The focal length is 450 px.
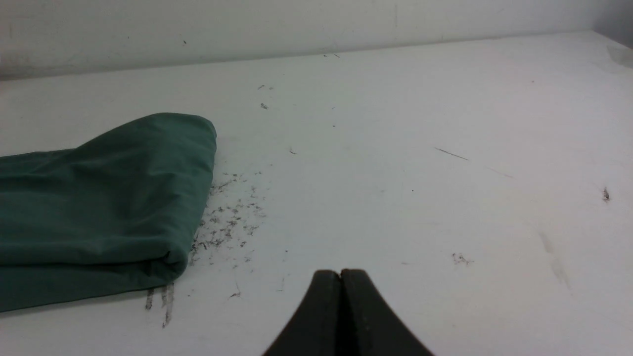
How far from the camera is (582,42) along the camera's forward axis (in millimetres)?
705

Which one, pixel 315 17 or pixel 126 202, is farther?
pixel 315 17

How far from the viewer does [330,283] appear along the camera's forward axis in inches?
4.12

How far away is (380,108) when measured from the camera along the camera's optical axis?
55.2 cm

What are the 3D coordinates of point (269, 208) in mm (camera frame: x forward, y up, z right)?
(395, -20, -50)

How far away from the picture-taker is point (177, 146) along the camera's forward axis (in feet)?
1.350

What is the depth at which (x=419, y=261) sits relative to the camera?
12.88 inches

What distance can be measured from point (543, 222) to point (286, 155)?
24.9 centimetres

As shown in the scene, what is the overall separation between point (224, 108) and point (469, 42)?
42.2 centimetres

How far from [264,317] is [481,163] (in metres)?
0.257

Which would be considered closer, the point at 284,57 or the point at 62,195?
the point at 62,195

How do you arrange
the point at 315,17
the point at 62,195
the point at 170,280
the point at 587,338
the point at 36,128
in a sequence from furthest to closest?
the point at 315,17 > the point at 36,128 > the point at 62,195 > the point at 170,280 > the point at 587,338

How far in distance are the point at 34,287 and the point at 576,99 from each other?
0.574 meters

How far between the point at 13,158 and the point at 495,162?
1.673ft

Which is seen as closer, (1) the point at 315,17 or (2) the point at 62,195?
(2) the point at 62,195

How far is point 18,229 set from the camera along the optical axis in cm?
34.6

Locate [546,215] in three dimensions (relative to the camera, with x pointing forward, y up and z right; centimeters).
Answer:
(36.3, -2.3, 17.7)

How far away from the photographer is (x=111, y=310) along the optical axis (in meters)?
0.310

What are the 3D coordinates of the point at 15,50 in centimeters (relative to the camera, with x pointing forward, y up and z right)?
(72.9, 22.1, -50.6)

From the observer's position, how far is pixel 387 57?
2.327 ft

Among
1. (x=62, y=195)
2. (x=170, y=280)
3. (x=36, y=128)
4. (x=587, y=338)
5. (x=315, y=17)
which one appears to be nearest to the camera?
(x=587, y=338)

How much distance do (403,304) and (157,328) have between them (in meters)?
0.162

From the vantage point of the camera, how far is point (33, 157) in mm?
494
